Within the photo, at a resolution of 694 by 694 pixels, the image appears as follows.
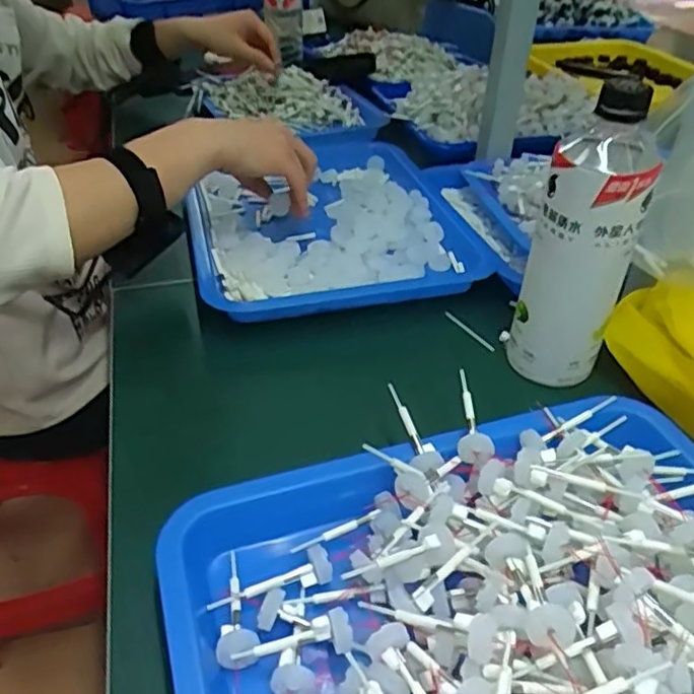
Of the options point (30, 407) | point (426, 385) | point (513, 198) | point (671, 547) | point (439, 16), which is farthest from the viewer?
point (439, 16)

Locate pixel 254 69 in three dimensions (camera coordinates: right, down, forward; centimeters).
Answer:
(-13.8, -41.2, 95.9)

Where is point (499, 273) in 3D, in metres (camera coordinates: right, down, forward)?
(0.136, -0.066, 0.576)

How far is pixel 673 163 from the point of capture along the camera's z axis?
44.4cm

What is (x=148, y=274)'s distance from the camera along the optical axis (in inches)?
22.98

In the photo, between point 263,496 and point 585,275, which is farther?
point 585,275

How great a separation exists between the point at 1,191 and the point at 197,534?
267 mm

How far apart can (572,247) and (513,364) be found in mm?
117

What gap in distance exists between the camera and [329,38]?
1277 mm

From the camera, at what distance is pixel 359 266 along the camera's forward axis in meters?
0.596

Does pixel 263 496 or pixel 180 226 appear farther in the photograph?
pixel 180 226

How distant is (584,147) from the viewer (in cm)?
42.3

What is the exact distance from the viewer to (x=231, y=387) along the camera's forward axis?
53.1 centimetres

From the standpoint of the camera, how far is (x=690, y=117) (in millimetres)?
432

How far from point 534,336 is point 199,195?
37.0cm

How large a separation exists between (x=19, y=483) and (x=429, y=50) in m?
0.958

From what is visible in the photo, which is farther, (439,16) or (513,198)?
(439,16)

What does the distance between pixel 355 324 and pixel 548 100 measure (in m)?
0.513

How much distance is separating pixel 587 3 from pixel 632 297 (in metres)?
1.207

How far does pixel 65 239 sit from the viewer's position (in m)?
0.443

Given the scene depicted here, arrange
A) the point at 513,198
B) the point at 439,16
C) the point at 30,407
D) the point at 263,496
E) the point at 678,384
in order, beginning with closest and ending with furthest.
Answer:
the point at 263,496 → the point at 678,384 → the point at 513,198 → the point at 30,407 → the point at 439,16

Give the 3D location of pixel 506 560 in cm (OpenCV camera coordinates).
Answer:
(8.1, 10.9, 32.9)

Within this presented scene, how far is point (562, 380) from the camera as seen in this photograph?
1.625 feet
